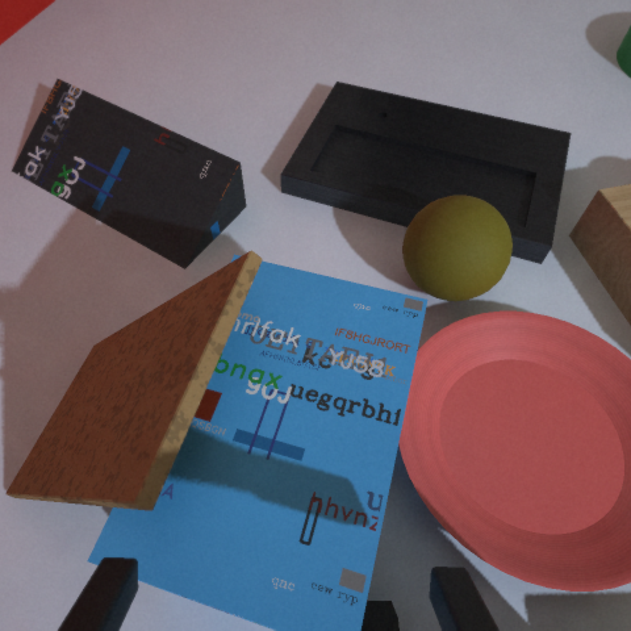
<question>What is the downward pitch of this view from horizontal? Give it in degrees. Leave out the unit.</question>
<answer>57</answer>
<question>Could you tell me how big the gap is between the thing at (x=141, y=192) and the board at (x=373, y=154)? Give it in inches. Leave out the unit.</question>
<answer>1.0</answer>
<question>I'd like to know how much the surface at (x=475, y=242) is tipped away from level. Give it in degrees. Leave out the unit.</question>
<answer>35</answer>
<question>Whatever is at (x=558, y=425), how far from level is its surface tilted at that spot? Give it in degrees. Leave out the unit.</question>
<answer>0</answer>
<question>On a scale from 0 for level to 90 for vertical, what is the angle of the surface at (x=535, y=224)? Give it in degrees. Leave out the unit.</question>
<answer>0</answer>
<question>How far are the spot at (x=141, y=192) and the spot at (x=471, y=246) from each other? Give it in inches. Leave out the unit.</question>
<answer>8.0</answer>
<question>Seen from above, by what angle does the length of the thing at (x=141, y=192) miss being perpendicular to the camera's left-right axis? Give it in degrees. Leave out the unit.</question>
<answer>59</answer>
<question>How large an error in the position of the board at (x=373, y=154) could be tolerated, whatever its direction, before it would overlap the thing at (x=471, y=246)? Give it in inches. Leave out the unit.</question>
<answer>0.3</answer>
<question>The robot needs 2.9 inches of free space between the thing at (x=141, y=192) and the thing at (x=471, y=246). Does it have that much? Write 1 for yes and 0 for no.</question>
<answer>1</answer>
